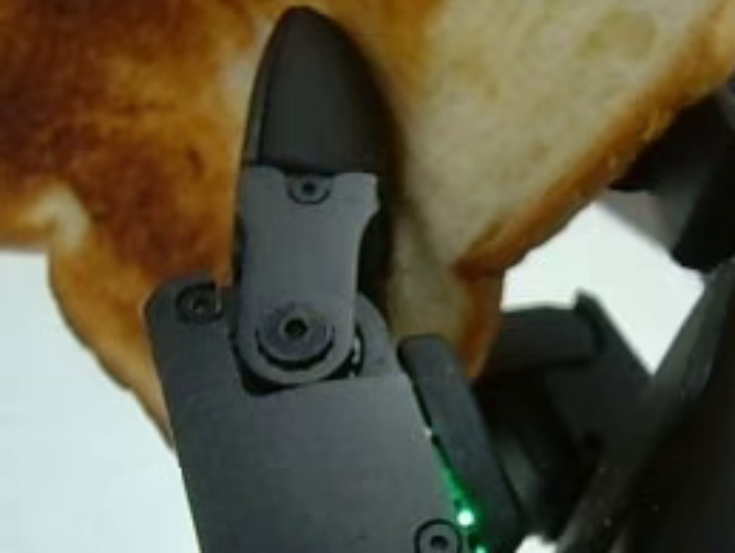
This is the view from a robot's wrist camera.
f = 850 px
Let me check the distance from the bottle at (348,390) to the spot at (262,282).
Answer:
I don't see a bottle.
Give the pixel coordinates of any toast.
Answer:
(319,1)
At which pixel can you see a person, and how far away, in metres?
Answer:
I can't tell, because I don't see any person.
Where along the depth axis is the spot at (305,494), counting from the camera?
Answer:
0.075 m
